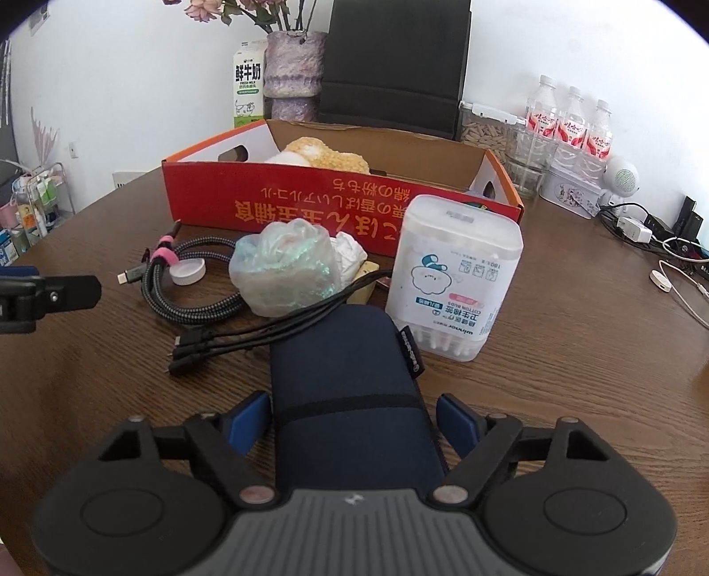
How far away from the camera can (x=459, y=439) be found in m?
0.110

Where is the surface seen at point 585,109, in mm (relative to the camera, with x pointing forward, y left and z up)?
(413, -437, 400)

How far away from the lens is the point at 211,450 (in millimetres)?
70

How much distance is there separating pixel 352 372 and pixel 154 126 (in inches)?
44.24

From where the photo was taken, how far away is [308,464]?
0.107 meters

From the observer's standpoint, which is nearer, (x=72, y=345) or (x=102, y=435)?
(x=102, y=435)

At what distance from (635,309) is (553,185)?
288 millimetres

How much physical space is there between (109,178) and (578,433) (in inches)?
61.17

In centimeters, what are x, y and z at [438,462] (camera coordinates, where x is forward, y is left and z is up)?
(11.4, -3.1, -5.4)

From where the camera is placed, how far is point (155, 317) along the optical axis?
202 millimetres

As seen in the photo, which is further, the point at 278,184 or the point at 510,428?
the point at 278,184

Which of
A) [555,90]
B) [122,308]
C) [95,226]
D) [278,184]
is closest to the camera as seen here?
[122,308]

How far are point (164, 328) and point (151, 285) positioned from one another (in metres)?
0.036

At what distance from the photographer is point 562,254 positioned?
1.077 feet

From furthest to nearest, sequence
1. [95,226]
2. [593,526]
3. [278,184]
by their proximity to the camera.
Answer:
[95,226], [278,184], [593,526]

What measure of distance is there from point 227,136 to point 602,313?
0.462 meters

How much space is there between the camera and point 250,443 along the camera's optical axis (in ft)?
0.359

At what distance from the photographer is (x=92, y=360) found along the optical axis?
6.65 inches

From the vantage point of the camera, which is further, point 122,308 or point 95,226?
point 95,226

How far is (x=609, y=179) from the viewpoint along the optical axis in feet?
1.491

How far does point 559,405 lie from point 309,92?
2.100ft

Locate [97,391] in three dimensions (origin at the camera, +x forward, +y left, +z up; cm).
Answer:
(15.3, 15.9, -4.4)

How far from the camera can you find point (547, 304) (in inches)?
9.87
